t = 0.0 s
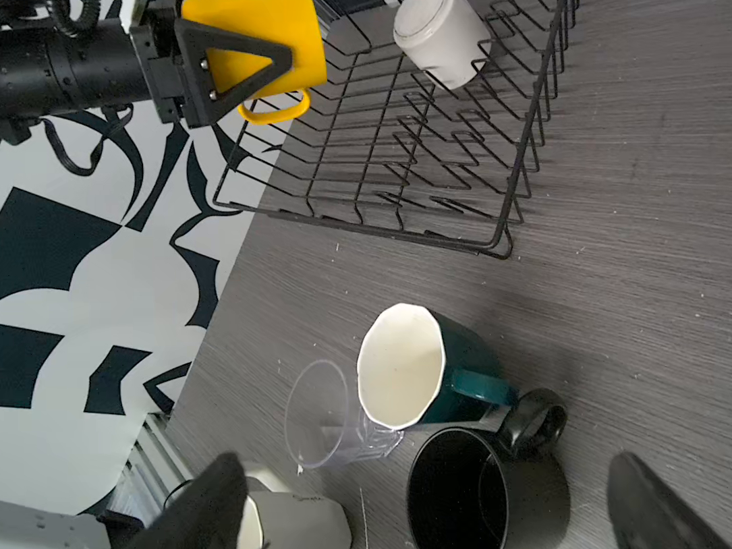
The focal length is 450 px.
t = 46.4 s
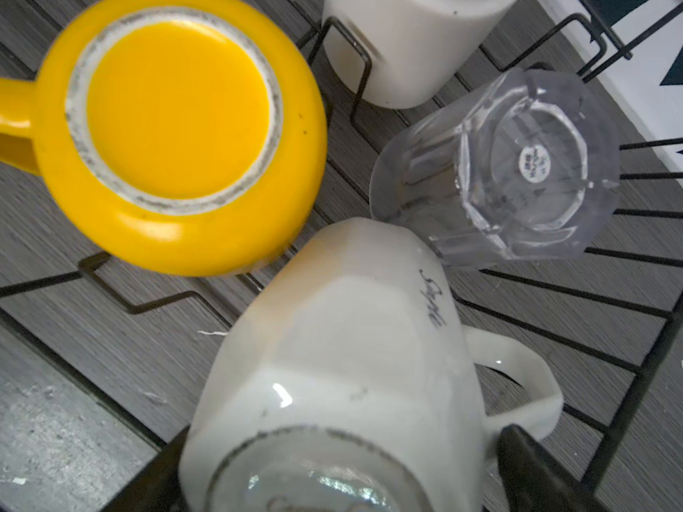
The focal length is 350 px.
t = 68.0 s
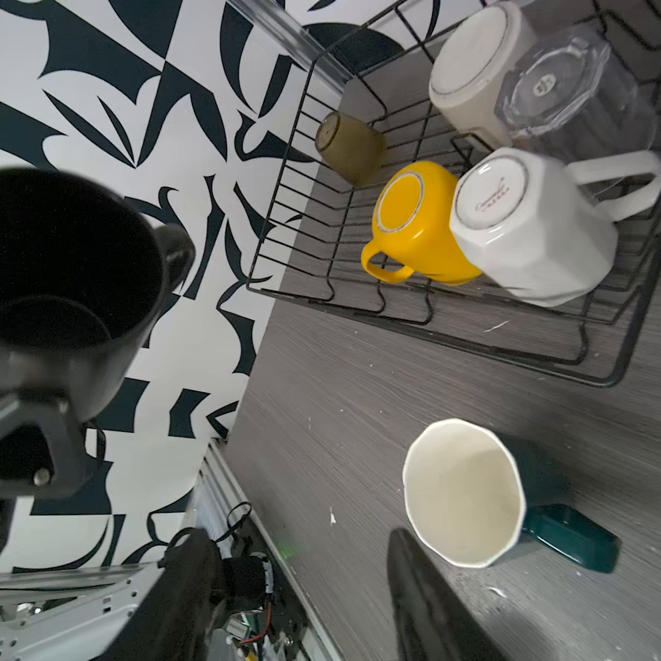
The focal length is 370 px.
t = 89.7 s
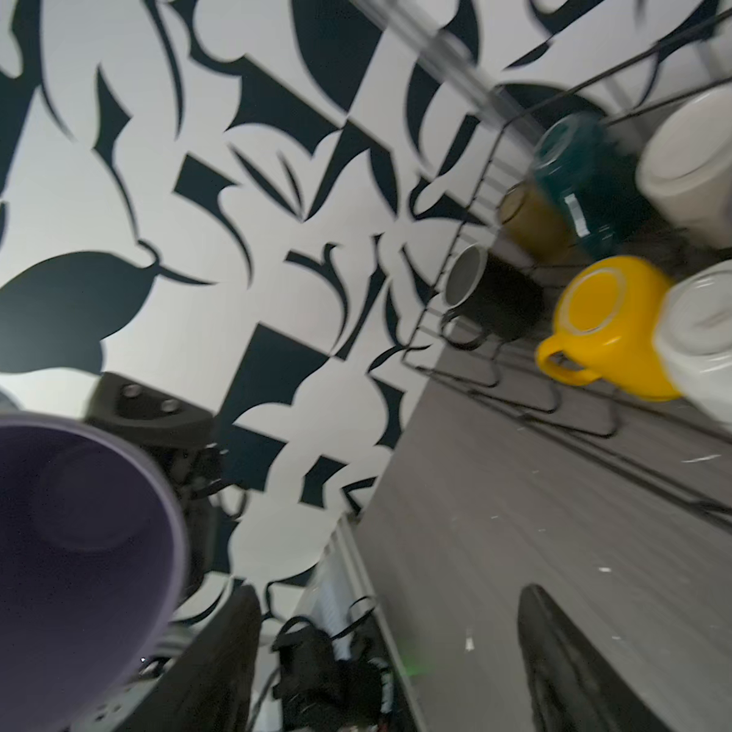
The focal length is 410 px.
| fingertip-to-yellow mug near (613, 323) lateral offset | right 145 mm |
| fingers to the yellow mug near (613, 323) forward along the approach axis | 199 mm |
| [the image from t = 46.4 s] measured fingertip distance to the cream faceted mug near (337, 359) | 41 mm |
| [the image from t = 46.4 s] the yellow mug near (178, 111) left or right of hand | left |
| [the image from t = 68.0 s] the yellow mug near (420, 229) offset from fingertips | right 89 mm; up 25 mm; forward 234 mm |
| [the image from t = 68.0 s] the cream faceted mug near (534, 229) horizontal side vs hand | right |
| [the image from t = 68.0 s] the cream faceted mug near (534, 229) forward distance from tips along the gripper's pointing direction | 157 mm |
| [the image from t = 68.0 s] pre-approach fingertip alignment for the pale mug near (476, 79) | right 135 mm; up 125 mm |
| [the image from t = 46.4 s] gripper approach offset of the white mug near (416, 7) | 91 mm |
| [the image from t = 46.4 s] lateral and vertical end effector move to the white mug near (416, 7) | right 21 mm; up 103 mm |
